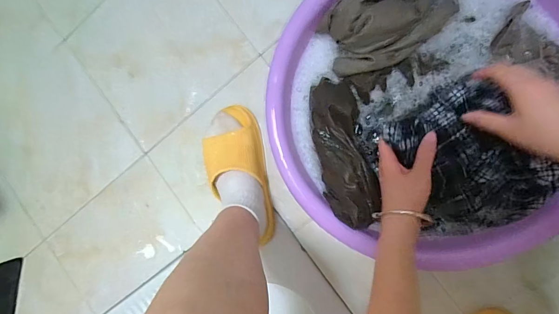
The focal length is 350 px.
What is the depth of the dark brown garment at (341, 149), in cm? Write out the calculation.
Endpoints: (329, 80), (359, 230)
True size ≈ 20.7 cm
Apparent size = sqrt((359 - 329)^2 + (230 - 80)^2) = 153 px
Depth = focal length * true size / apparent size = 350 * 20.7 / 153 = 47.4 cm
